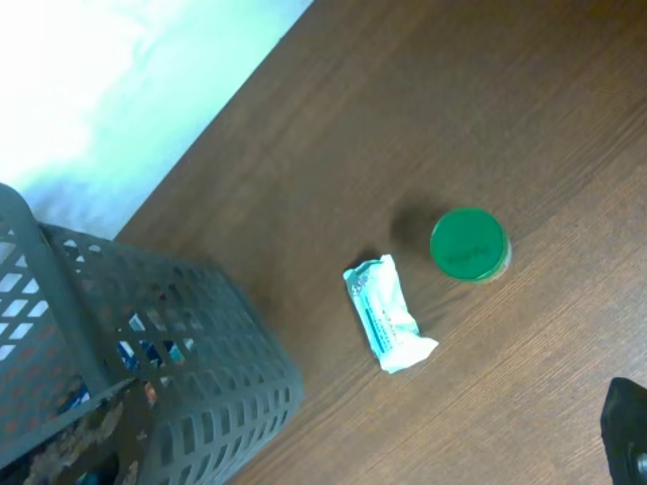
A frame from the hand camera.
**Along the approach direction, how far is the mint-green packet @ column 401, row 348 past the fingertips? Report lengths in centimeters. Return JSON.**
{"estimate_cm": 28.9}

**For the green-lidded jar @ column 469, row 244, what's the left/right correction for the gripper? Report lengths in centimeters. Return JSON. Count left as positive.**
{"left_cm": -7.8}

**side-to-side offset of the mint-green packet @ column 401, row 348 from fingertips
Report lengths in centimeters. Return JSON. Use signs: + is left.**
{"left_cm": -1.9}

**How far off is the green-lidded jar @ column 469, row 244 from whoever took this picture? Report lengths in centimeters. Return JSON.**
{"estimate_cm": 38.9}

